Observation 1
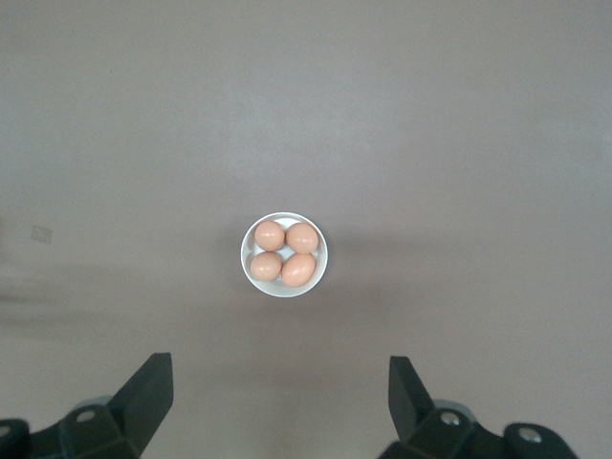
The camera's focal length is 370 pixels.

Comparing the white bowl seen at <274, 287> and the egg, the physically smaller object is the egg.
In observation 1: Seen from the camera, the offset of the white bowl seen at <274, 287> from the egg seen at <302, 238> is 3.9 cm to the left, 6.9 cm down and 2.1 cm forward.
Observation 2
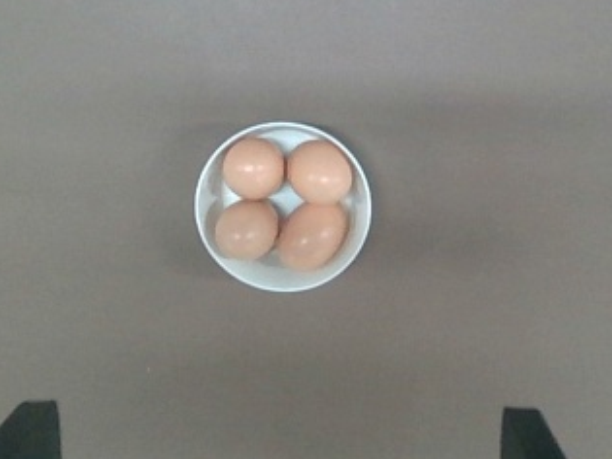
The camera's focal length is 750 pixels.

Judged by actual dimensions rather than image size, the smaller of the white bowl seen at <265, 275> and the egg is the egg.
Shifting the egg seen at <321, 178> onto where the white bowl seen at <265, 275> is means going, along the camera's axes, 3.9 cm to the left, 6.8 cm down and 2.4 cm forward.
